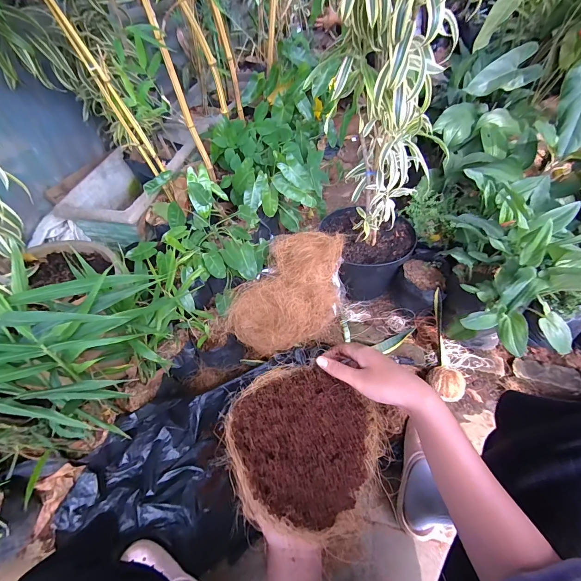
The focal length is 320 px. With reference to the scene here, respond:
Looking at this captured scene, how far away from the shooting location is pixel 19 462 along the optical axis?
678mm

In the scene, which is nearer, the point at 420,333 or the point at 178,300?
the point at 178,300

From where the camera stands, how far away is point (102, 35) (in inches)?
38.45

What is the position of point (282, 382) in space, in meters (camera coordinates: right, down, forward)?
(-0.011, 0.122, 0.420)

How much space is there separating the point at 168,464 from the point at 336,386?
23.26 inches

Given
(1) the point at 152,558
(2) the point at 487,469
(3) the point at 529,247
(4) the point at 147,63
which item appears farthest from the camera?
(4) the point at 147,63

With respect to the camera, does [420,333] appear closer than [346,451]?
No

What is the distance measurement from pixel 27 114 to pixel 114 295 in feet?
2.946

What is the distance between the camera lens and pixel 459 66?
47.93 inches

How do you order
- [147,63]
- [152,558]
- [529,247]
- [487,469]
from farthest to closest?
[147,63], [529,247], [152,558], [487,469]

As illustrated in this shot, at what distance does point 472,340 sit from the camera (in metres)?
0.870

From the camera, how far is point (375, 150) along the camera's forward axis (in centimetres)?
76.0

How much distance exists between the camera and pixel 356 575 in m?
0.629

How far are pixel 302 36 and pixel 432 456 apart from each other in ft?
4.779

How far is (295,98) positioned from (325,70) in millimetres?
126

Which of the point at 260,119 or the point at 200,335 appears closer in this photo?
the point at 200,335

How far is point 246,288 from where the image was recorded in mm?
814

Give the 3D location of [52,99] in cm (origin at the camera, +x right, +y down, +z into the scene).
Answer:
(-78.4, -62.9, 104.6)

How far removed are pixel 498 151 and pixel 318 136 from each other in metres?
0.574

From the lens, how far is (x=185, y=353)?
0.834 meters

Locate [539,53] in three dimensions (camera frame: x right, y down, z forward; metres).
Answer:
(1.026, -0.976, 1.310)

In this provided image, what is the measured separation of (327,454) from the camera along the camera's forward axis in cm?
36.1

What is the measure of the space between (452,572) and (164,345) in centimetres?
71.4
